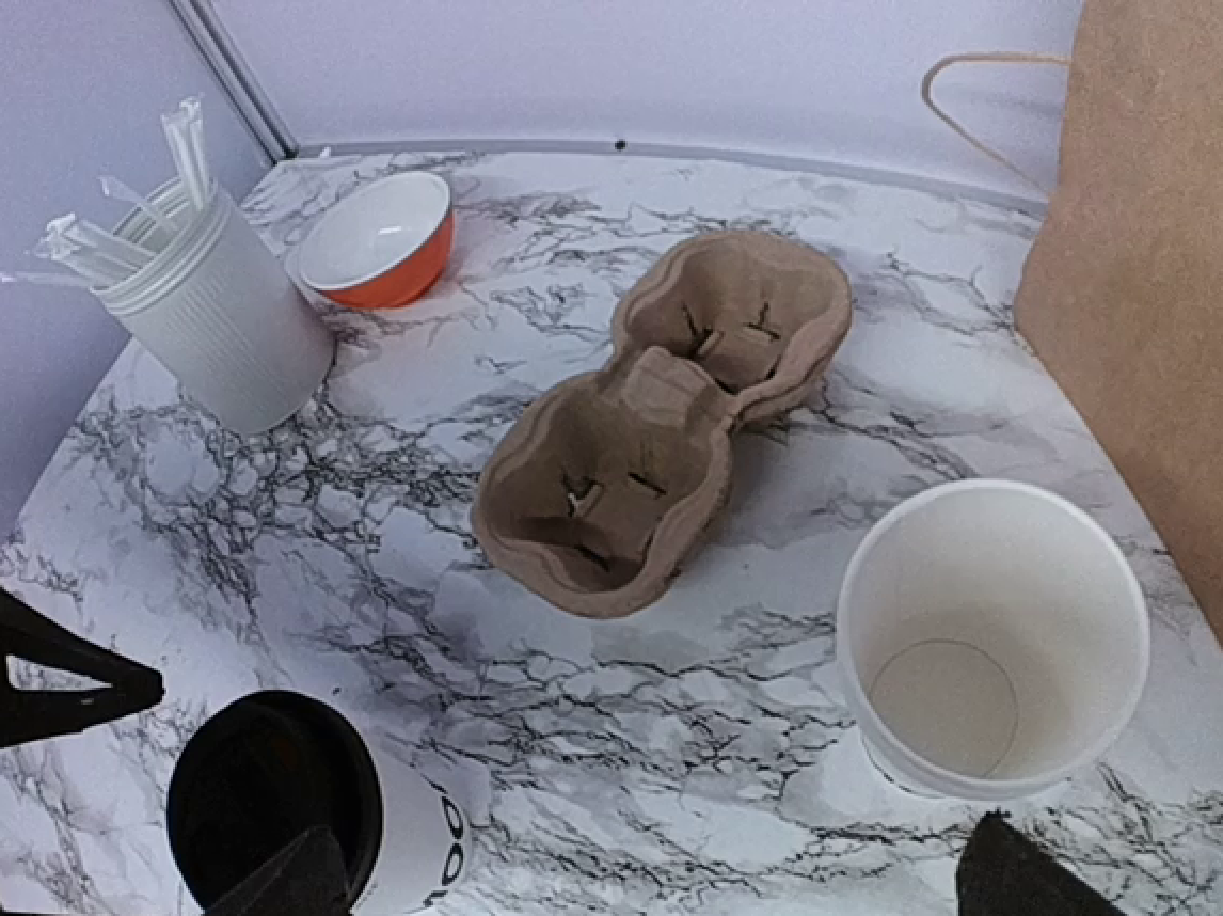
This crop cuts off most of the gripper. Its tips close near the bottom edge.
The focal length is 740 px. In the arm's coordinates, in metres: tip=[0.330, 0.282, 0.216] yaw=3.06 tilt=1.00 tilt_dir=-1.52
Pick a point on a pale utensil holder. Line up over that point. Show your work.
Pale utensil holder: at (216, 308)
Where the gripper would land: (756, 890)
Gap right in the image ≈ -0.279 m
Gap up in the image ≈ 0.291 m
Image right, in the arm's axes = (cos(yaw), sin(yaw)) = (cos(3.06), sin(3.06)) = (-0.997, 0.082)
Image up, in the arm's axes = (-sin(yaw), cos(yaw)) = (-0.082, -0.997)
Move = gap right · image right + gap up · image up = -0.279 · (-0.997, 0.082) + 0.291 · (-0.082, -0.997) = (0.254, -0.313) m
Goal = tip + move = (0.330, 0.282) + (0.254, -0.313) = (0.584, -0.031) m
Distance to move = √(0.254² + (-0.313)²) = 0.403 m
Lined up before the move (within 0.02 m)? 0.403 ≥ 0.02, so no
